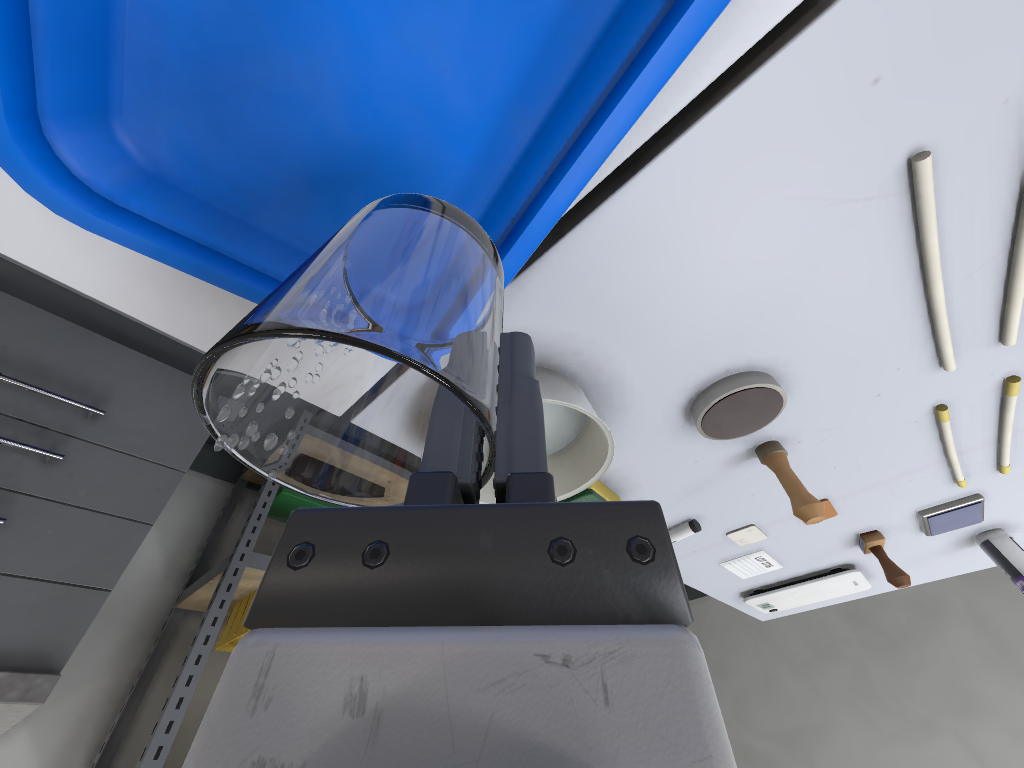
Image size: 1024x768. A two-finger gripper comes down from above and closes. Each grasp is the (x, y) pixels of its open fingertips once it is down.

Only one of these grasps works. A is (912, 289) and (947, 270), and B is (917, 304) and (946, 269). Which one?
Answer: A

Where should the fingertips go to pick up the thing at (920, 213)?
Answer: [[907, 299], [955, 274]]

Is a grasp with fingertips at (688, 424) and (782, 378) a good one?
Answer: Yes

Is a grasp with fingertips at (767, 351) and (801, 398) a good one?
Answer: No

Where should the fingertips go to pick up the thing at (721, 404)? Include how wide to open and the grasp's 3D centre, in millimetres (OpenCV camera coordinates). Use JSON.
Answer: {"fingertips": [[688, 425], [783, 379]], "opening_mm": 90, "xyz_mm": [211, 19, 361]}

